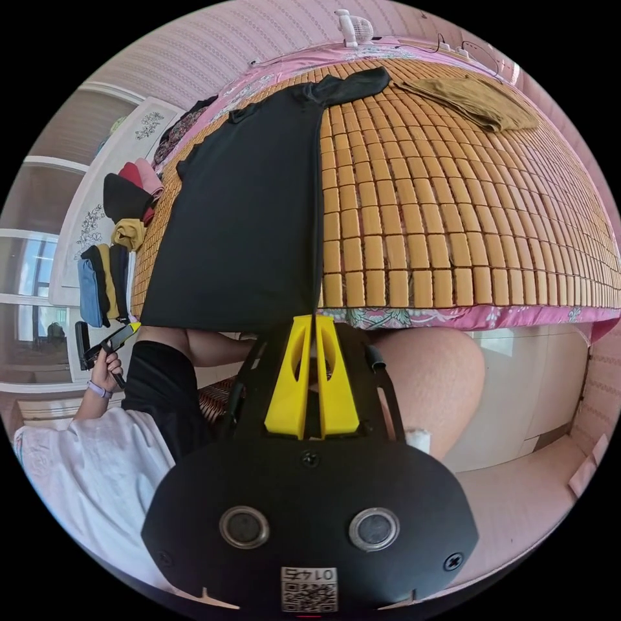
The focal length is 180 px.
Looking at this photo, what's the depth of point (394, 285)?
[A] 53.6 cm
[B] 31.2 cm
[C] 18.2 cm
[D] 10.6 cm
[C] 18.2 cm
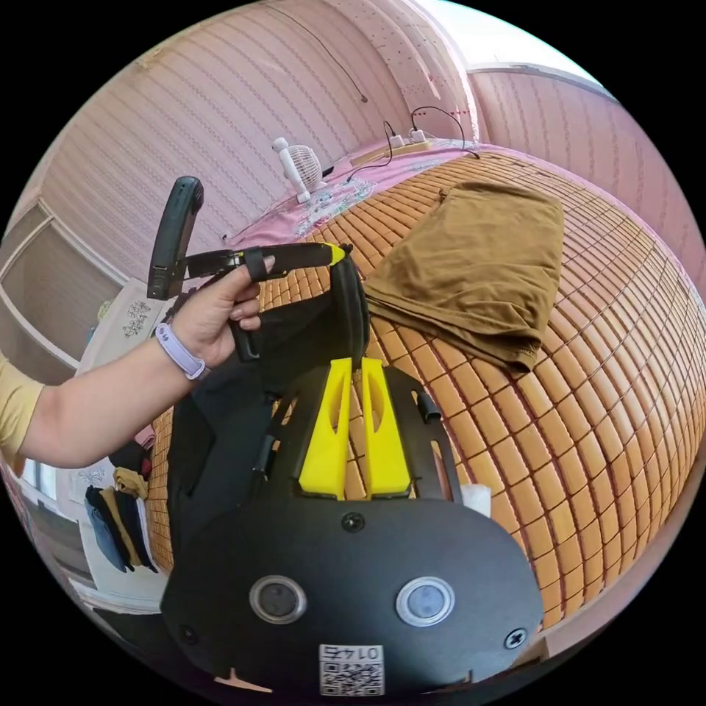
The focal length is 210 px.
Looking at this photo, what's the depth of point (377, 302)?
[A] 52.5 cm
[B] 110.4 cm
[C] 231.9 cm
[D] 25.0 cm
[D] 25.0 cm
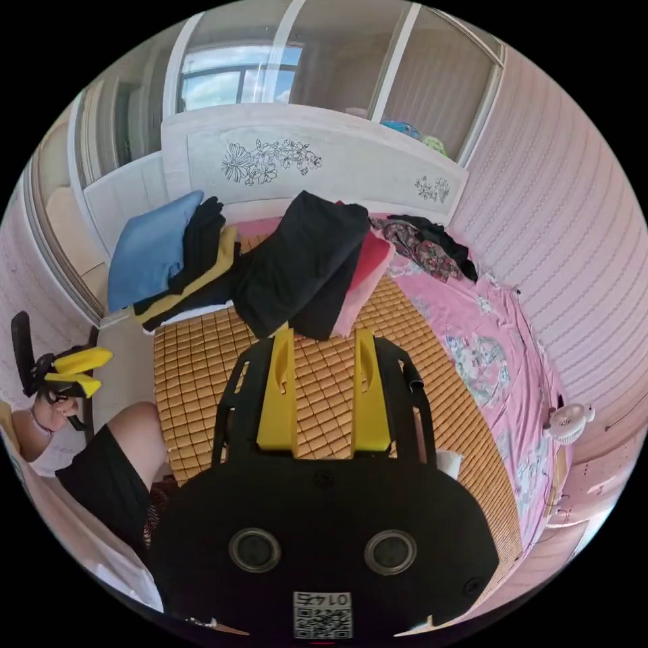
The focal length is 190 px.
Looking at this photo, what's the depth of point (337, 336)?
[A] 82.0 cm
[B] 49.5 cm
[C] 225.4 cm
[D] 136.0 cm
[B] 49.5 cm
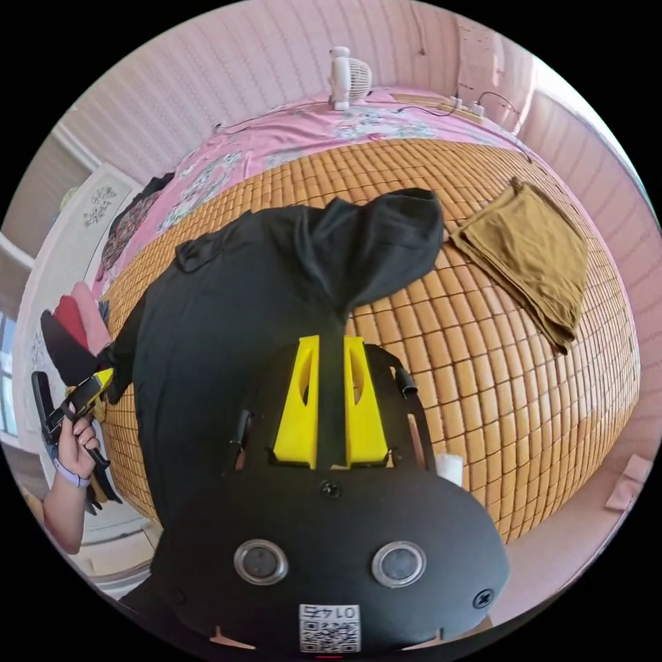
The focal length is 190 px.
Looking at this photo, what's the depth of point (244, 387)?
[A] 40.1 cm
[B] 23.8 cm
[B] 23.8 cm
